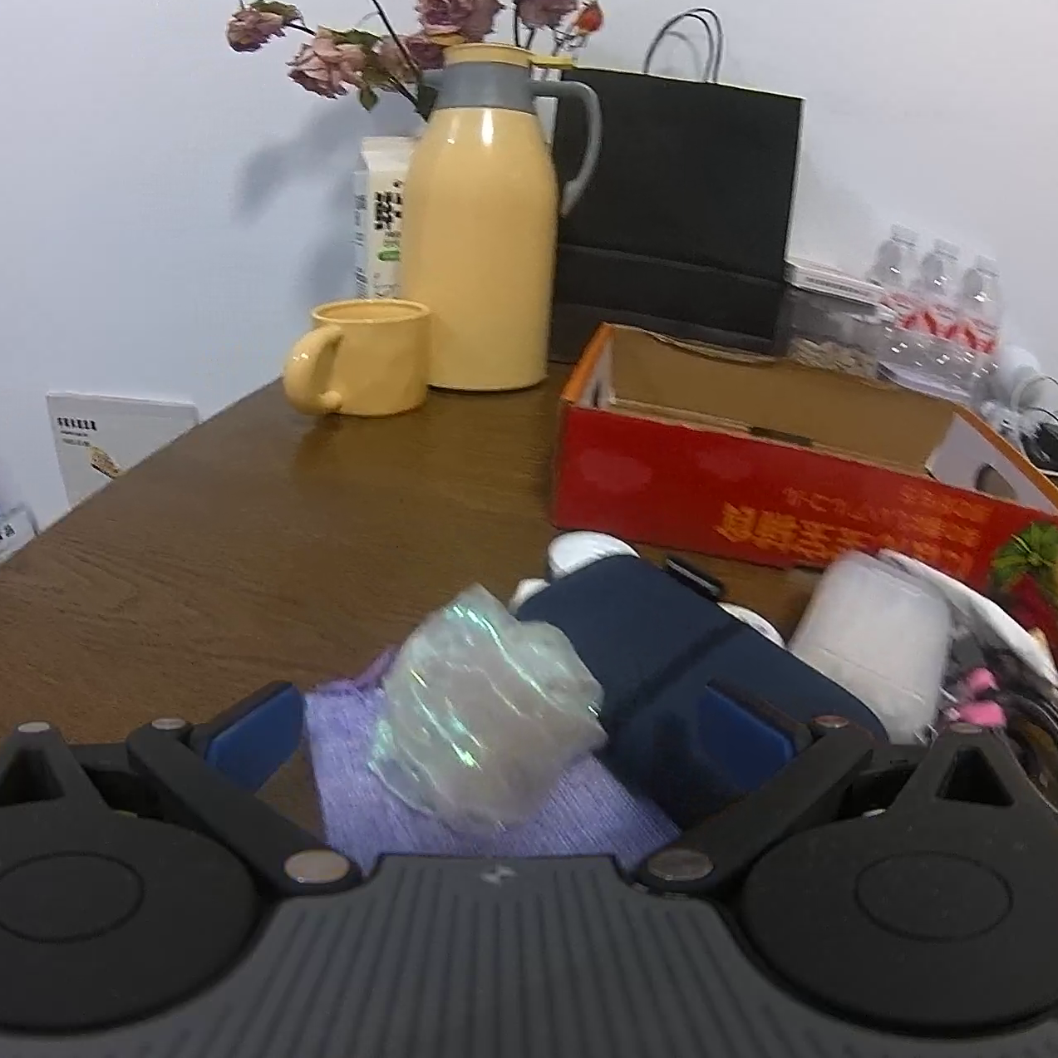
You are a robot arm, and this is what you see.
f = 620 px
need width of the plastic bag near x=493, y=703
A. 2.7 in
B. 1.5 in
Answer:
A. 2.7 in
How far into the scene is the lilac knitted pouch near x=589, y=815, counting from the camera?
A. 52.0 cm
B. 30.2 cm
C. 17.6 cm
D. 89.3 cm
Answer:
C. 17.6 cm
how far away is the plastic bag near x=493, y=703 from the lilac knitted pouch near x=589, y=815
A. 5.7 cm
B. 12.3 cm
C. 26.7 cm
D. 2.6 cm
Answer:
A. 5.7 cm
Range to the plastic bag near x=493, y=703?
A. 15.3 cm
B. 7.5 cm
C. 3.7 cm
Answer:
A. 15.3 cm
